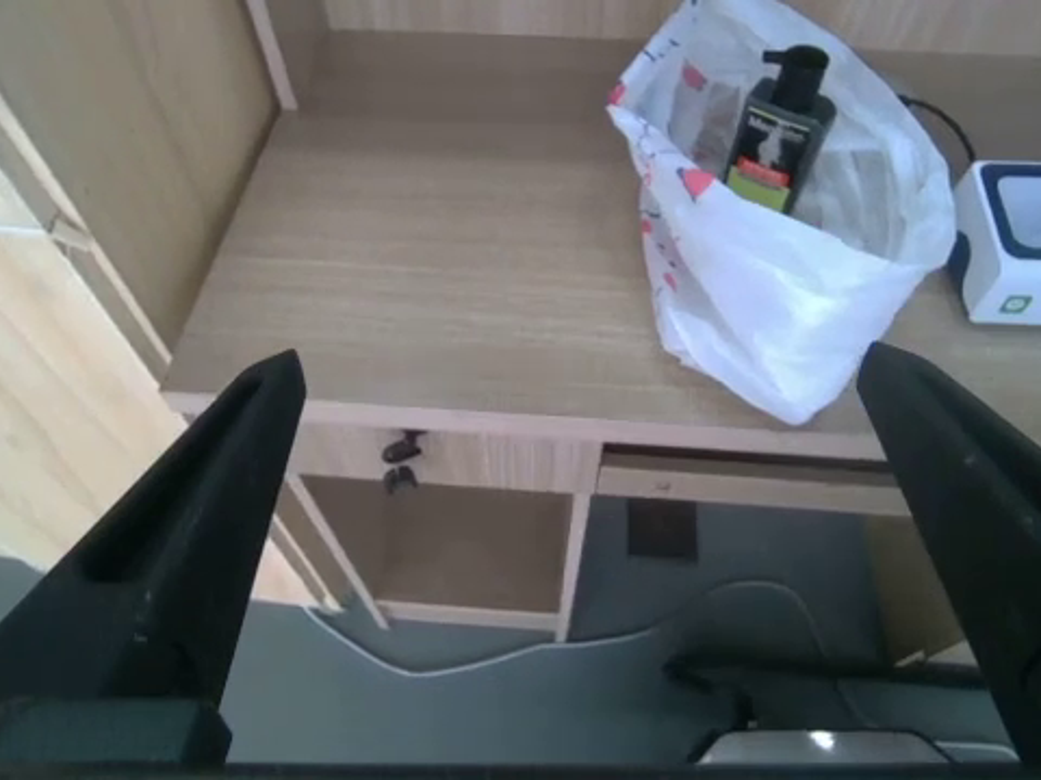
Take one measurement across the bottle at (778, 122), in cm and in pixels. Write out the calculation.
True span ≈ 6.0 cm
Endpoints: (744, 109), (823, 140)
Span in the image = √((823 - 744)² + (140 - 109)²) = 85 px
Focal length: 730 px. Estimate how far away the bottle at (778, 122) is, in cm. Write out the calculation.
Depth = focal length × true span / span in the image = 730 × 6.0 / 85 = 51.5 cm
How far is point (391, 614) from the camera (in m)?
1.057
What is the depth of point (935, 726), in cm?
100.0
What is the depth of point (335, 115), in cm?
66.6
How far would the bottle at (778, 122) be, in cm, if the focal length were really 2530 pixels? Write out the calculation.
Depth = focal length × true span / span in the image = 2530 × 6.0 / 85 = 178.6 cm
